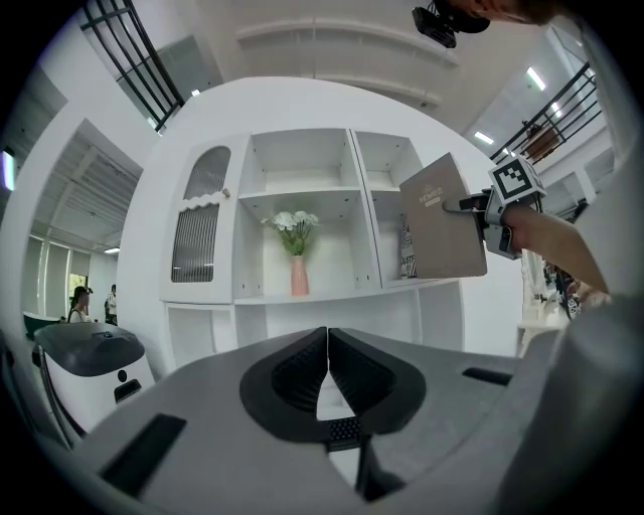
Query: Give me the depth of point x=452, y=341. Measure in centimeters. Just the number.
Result: 40.9
Query: Which of point x=357, y=270 and the held book is at the greater distance from the camera?
Result: point x=357, y=270
